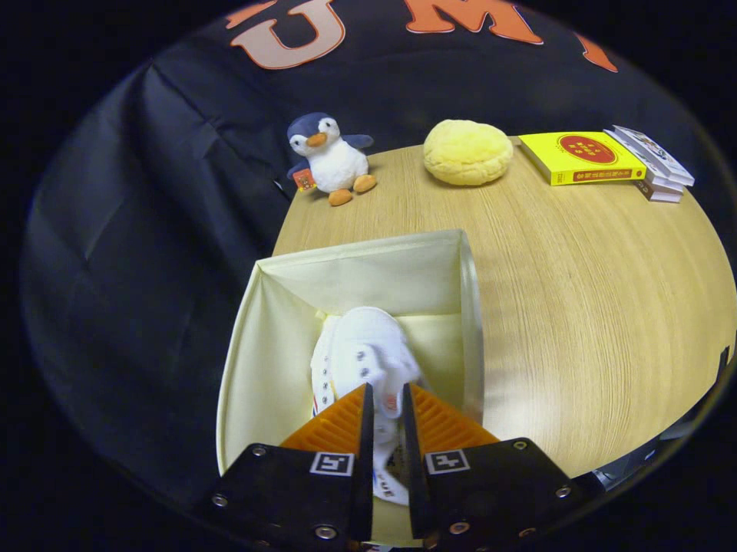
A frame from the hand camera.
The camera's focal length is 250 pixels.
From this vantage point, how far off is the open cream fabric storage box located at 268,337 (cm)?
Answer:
24.7
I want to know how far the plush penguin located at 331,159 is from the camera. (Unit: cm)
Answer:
42.2
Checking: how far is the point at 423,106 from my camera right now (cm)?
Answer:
48.2
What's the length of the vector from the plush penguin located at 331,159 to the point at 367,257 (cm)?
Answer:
32.0
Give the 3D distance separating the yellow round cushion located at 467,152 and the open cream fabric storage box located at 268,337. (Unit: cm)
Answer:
40.8
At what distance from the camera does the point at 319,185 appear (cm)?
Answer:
46.5
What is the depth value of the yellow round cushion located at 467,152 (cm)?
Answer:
33.2
